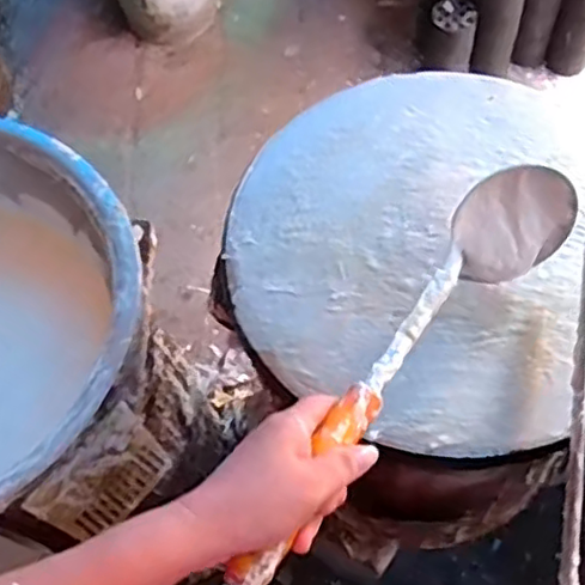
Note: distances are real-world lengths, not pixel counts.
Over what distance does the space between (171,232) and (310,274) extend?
105.8 centimetres

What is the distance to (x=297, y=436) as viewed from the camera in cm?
43.3

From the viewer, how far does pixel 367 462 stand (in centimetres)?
44.8

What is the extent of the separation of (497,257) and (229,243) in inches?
8.86

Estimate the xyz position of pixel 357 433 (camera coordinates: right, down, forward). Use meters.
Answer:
(0.040, 0.088, 0.462)

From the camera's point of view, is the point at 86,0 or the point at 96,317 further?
the point at 86,0

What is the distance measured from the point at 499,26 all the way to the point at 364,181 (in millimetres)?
1219

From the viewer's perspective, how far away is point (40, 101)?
6.260 feet

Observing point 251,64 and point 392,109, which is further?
point 251,64

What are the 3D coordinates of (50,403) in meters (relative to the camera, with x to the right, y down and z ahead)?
(-0.286, 0.133, 0.904)

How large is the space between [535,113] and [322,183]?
0.22 metres

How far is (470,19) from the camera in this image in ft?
5.55

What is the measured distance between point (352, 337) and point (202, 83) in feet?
4.60

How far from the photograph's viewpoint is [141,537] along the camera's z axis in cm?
38.6

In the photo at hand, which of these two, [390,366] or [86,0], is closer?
[390,366]

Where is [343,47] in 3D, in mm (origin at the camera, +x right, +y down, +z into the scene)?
(132, -613, 1943)

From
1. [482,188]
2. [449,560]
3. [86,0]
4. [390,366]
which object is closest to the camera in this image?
[390,366]

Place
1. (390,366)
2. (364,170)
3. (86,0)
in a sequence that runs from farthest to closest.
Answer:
(86,0) → (364,170) → (390,366)

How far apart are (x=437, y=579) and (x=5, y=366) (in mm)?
815

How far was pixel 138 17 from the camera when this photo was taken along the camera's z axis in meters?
1.88

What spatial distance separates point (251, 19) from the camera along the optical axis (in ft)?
6.33

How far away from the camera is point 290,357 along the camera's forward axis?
23.28 inches

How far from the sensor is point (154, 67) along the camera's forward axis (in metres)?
1.91
